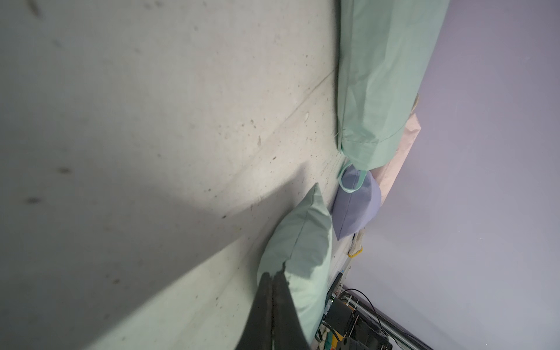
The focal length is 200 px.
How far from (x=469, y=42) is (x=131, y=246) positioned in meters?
0.722

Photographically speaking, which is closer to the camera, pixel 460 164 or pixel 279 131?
pixel 279 131

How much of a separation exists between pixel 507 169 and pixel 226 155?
70.9 centimetres

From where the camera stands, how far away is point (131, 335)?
2.82 inches

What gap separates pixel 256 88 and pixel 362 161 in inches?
4.76

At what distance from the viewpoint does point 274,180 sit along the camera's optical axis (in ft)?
0.367

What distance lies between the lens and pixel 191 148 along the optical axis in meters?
0.065

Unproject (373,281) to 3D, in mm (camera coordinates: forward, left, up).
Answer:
(757, -375, -395)

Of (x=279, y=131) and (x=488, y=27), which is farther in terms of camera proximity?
(x=488, y=27)

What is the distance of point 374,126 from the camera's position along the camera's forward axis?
0.435 feet

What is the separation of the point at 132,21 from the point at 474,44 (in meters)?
0.703

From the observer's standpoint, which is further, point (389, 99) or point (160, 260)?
point (389, 99)

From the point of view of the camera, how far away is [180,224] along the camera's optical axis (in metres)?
0.072

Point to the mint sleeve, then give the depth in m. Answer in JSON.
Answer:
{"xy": [299, 242], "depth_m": 0.113}

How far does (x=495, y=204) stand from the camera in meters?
0.505

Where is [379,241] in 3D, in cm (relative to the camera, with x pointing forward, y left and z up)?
(70.6, -37.4, -23.4)

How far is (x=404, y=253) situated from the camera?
2.180 feet

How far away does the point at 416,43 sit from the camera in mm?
99
